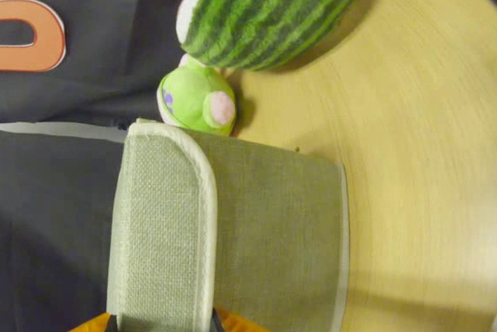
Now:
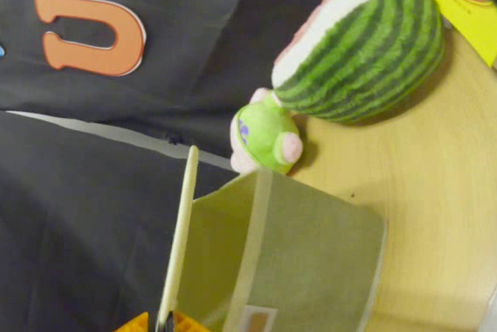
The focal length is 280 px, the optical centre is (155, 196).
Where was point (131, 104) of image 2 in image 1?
[67, 96]
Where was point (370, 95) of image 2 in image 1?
[285, 26]
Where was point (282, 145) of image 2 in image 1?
[210, 106]
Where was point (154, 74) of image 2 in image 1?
[82, 62]
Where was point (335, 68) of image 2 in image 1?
[230, 2]
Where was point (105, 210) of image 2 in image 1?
[64, 208]
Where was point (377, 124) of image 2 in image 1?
[313, 62]
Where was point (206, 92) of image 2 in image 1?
[138, 70]
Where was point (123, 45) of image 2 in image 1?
[44, 38]
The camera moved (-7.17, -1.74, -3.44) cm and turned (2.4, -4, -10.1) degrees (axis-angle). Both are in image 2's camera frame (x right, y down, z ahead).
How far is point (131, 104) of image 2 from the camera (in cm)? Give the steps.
Match in image 1: (67, 96)
Lens distortion: too large to triangulate
Estimated depth: about 80.3 cm
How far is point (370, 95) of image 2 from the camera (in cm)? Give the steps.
Match in image 1: (285, 26)
Lens distortion: too large to triangulate
Estimated depth: about 21.1 cm
